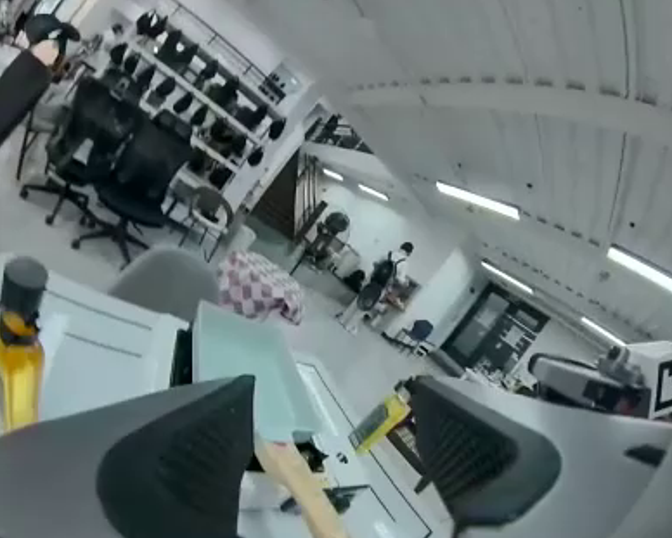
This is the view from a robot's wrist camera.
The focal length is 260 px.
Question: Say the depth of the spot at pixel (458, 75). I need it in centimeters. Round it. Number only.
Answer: 186

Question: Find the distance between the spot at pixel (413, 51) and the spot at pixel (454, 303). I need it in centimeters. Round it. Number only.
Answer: 437

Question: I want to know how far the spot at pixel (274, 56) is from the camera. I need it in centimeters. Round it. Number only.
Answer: 696

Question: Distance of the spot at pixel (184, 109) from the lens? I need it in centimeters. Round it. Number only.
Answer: 220

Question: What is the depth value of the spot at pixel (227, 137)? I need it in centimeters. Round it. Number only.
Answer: 262

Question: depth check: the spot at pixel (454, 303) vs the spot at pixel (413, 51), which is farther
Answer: spot at pixel (454, 303)

